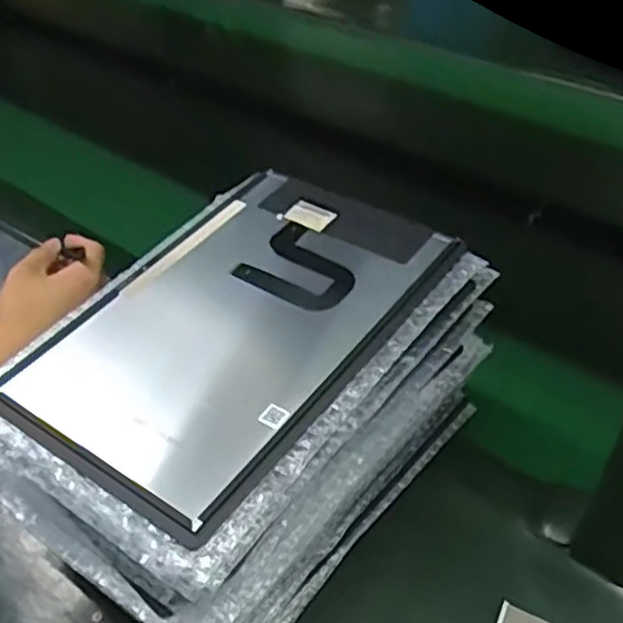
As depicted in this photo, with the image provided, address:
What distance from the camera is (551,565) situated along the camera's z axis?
1.407 feet

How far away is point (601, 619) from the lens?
40.3 cm

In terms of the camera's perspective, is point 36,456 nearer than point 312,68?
Yes

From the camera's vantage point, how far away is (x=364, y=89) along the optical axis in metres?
1.479

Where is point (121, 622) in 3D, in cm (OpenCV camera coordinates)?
(-11.8, 19.4, 41.9)

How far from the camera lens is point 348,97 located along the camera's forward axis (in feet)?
4.948

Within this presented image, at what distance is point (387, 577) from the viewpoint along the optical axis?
425 millimetres

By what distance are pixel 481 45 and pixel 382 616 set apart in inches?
52.10

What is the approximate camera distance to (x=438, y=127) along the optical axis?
148.8 cm

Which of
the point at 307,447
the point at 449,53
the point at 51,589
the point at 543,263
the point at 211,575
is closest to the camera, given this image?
the point at 211,575

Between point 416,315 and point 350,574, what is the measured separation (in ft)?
0.559

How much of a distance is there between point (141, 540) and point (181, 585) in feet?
0.095

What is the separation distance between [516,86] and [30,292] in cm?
113.3

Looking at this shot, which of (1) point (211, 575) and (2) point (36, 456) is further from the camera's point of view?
(2) point (36, 456)

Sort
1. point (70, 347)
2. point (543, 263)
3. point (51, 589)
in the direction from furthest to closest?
1. point (543, 263)
2. point (51, 589)
3. point (70, 347)

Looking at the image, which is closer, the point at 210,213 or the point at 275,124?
the point at 210,213

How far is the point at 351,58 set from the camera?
56.44 inches

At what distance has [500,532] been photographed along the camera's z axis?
0.447 metres

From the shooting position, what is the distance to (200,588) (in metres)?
0.293

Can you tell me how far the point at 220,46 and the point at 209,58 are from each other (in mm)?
31

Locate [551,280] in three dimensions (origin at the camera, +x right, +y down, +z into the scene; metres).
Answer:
(0.243, -0.029, 0.712)

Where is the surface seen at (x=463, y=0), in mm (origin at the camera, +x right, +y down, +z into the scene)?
(299, -602, 1448)

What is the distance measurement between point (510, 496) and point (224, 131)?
135.4 cm
